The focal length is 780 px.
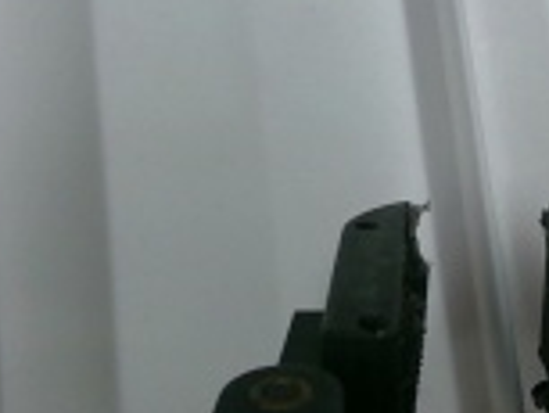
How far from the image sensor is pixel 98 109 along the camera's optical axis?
13.1 centimetres

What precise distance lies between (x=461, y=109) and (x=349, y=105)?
0.02 metres

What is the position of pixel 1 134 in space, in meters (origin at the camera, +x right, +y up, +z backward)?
(-0.042, 0.011, -0.132)

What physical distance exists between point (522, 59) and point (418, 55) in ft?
0.06

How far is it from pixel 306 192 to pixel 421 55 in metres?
0.03

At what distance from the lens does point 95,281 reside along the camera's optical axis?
5.09 inches

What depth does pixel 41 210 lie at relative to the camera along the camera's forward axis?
13.1cm

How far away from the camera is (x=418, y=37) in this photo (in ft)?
0.41

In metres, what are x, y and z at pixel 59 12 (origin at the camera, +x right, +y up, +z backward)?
(-0.034, 0.031, -0.134)

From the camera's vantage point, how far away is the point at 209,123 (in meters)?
0.13

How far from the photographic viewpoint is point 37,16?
134 millimetres

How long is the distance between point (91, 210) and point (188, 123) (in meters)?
0.02

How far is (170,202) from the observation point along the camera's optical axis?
128 mm

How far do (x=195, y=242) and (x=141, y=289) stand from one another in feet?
0.04

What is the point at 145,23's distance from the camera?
13.2 cm

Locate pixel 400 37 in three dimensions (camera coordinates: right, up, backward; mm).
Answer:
(20, 27, -125)

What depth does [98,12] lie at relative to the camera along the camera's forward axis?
0.436 feet
